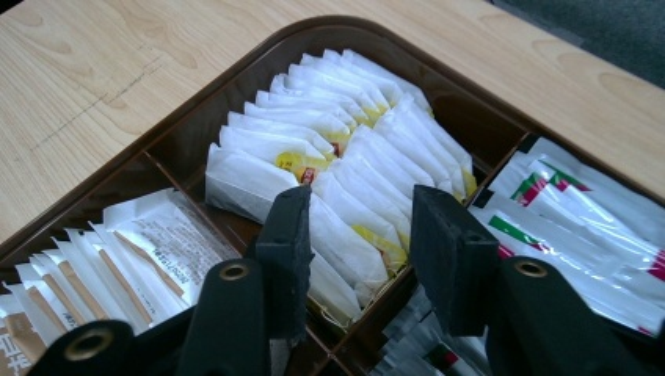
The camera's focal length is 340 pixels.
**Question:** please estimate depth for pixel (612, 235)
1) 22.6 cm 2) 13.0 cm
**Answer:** 2

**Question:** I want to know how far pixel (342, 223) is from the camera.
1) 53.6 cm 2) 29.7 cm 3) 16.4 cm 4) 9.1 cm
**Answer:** 3

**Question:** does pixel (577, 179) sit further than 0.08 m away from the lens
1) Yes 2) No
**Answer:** 1

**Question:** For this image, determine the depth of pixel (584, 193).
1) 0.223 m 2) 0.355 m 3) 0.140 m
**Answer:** 3

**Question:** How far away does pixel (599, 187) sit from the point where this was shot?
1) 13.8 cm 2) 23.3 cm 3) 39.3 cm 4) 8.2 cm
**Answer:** 1

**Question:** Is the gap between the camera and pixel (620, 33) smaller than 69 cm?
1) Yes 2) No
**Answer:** 2

